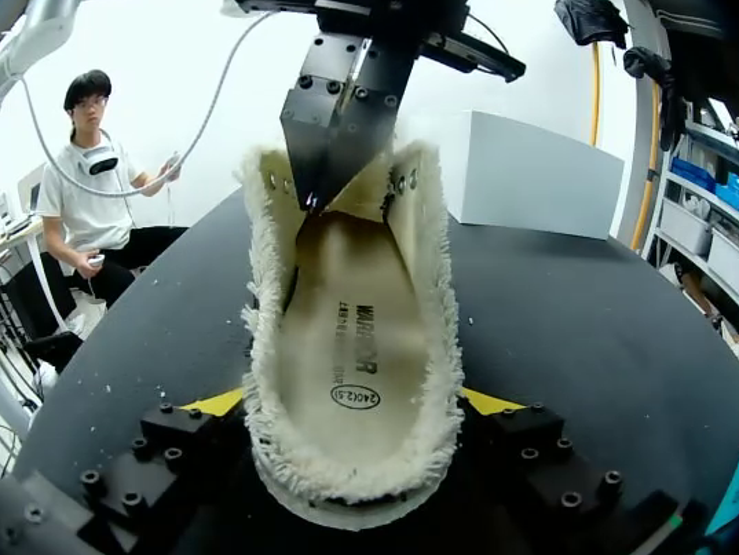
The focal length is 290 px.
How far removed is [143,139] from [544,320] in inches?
74.33

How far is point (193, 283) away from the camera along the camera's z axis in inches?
8.18

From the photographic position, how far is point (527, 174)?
1.023 ft

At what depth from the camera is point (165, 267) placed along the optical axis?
0.231 metres

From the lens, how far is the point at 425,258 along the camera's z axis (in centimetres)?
10.4

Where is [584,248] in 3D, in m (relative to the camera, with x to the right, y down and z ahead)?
(0.293, -0.043, 0.314)

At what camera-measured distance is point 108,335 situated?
0.142 metres

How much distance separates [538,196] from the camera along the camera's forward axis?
327 mm

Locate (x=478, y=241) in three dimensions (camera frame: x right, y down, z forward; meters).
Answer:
(0.118, -0.040, 0.299)

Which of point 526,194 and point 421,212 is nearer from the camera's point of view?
point 421,212

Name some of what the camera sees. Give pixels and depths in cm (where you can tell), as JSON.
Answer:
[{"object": "raised tongue", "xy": [343, 200]}, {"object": "insole", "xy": [355, 336], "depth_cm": 12.7}]

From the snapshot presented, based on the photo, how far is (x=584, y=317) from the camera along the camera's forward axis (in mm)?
182

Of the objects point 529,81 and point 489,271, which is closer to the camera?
point 489,271

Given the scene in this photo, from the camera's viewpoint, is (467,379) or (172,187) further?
(172,187)

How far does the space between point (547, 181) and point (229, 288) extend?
38.5 centimetres

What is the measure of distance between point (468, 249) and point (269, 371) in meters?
0.243

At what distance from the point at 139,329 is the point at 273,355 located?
0.148 meters

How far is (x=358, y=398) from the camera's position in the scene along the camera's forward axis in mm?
96
